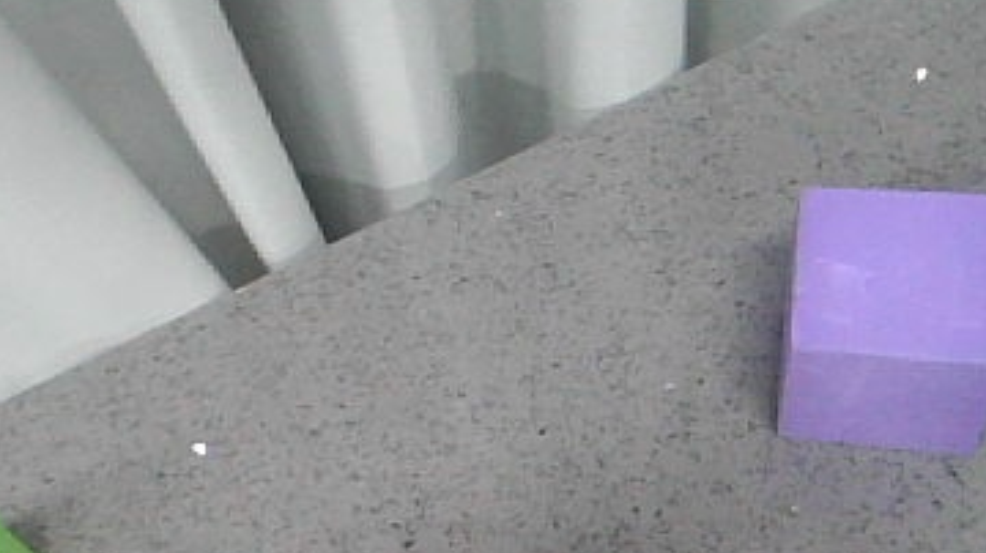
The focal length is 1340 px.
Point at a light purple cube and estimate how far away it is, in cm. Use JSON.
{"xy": [902, 324], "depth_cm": 38.9}
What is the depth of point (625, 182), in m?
0.503
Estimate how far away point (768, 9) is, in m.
0.554
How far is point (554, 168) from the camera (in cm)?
51.3
